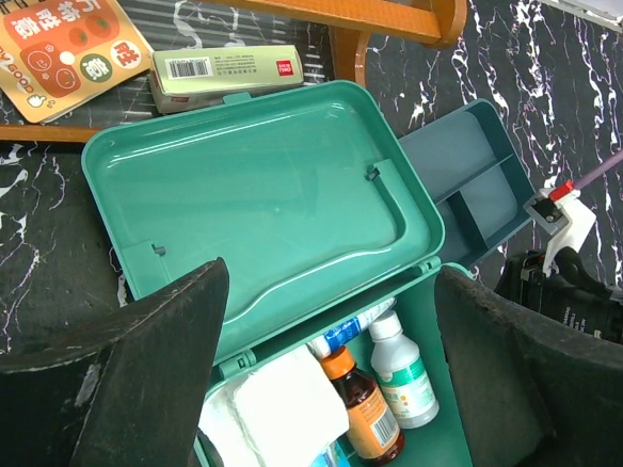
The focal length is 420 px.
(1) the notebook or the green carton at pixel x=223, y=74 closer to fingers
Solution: the green carton
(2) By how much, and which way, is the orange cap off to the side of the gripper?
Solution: right: 0.6 centimetres
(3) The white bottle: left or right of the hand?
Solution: right
